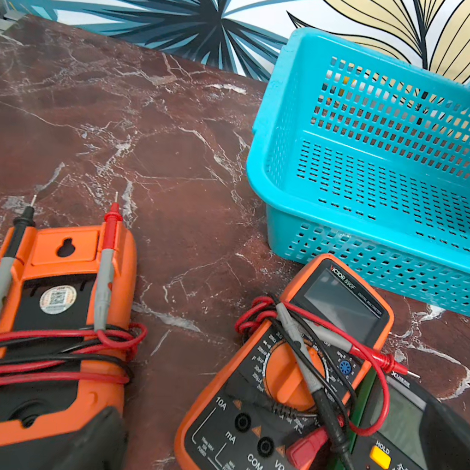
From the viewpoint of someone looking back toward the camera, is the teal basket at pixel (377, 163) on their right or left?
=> left
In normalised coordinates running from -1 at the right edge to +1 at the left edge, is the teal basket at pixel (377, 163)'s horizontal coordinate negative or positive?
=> negative
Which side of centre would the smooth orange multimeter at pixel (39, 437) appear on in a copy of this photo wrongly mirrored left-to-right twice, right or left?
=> left
